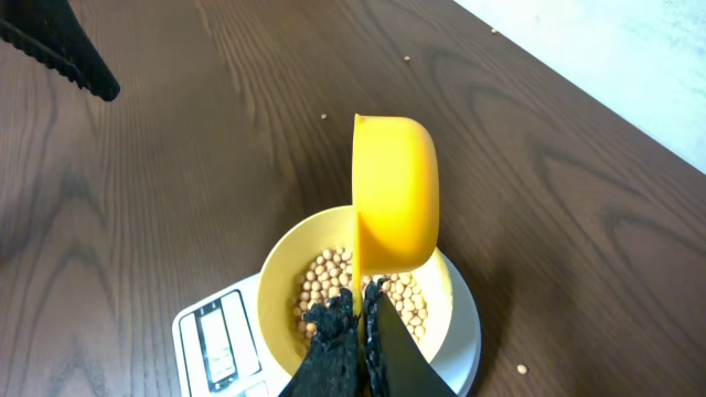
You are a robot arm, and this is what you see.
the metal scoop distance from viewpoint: Not found.
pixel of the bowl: x=280, y=275
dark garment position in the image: Not found.
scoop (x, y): x=394, y=199
